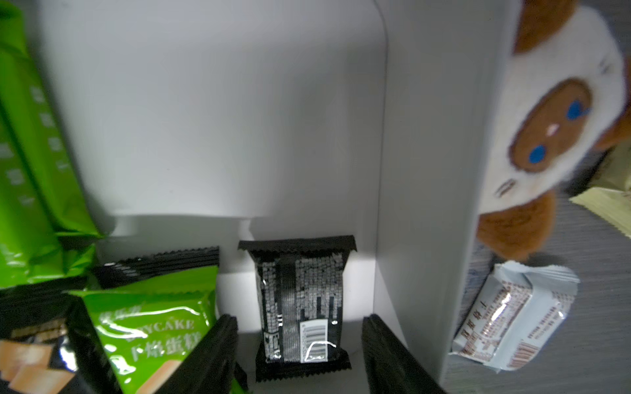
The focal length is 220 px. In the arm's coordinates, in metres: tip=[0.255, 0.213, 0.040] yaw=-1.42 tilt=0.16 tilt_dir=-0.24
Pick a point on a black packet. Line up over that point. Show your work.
Black packet: at (301, 266)
Where the gripper would land: (307, 305)
Error right in the image ≈ -0.002 m
Error up in the image ≈ 0.020 m
Image right, in the arm's axes = (cos(yaw), sin(yaw)) = (cos(-1.42), sin(-1.42)) = (0.150, -0.989)
Image up, in the arm's axes = (-sin(yaw), cos(yaw)) = (0.989, 0.150)
Move = error right · image right + error up · image up = -0.002 · (0.150, -0.989) + 0.020 · (0.989, 0.150) = (0.019, 0.005) m
Goal = tip + move = (0.255, 0.213) + (0.019, 0.005) = (0.274, 0.218) m
Distance to move = √(0.019² + 0.005²) = 0.01965 m
Already lined up (within 0.02 m)? 0.01965 < 0.02, so yes
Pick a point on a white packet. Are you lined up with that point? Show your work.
White packet: at (524, 300)
Where the gripper would land: (307, 305)
Error right in the image ≈ 0.124 m
Error up in the image ≈ -0.013 m, after correcting for the viewing angle (in raw pixels, the point is above the landing spot)
Image right, in the arm's axes = (cos(yaw), sin(yaw)) = (cos(-1.42), sin(-1.42)) = (0.150, -0.989)
Image up, in the arm's axes = (-sin(yaw), cos(yaw)) = (0.989, 0.150)
Move = error right · image right + error up · image up = 0.124 · (0.150, -0.989) + (-0.013) · (0.989, 0.150) = (0.006, -0.125) m
Goal = tip + move = (0.255, 0.213) + (0.006, -0.125) = (0.261, 0.088) m
Distance to move = √(0.006² + (-0.125)²) = 0.125 m
Lined up (within 0.02 m)? 0.125 ≥ 0.02, so no
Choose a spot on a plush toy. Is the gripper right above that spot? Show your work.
Plush toy: at (564, 112)
Where the gripper would land: (307, 305)
Error right in the image ≈ 0.080 m
Error up in the image ≈ 0.080 m
Image right, in the arm's axes = (cos(yaw), sin(yaw)) = (cos(-1.42), sin(-1.42)) = (0.150, -0.989)
Image up, in the arm's axes = (-sin(yaw), cos(yaw)) = (0.989, 0.150)
Move = error right · image right + error up · image up = 0.080 · (0.150, -0.989) + 0.080 · (0.989, 0.150) = (0.091, -0.067) m
Goal = tip + move = (0.255, 0.213) + (0.091, -0.067) = (0.346, 0.146) m
Distance to move = √(0.091² + (-0.067)²) = 0.113 m
Lined up (within 0.02 m)? 0.113 ≥ 0.02, so no
